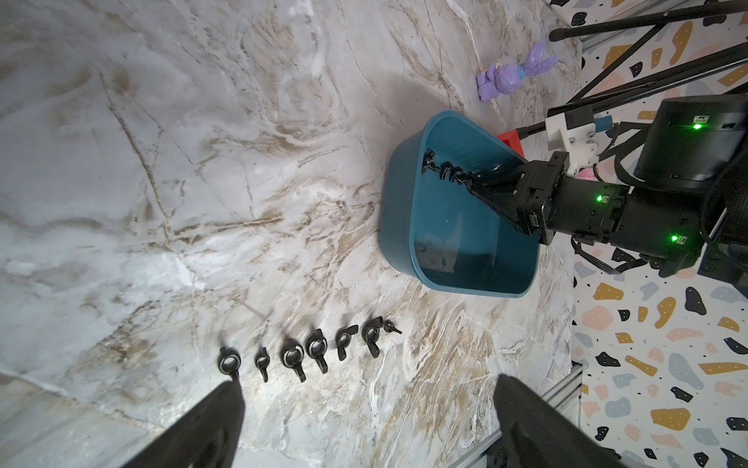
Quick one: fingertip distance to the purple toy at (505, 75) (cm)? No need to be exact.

39 cm

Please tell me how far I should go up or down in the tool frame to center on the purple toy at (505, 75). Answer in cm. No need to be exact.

up: 12 cm

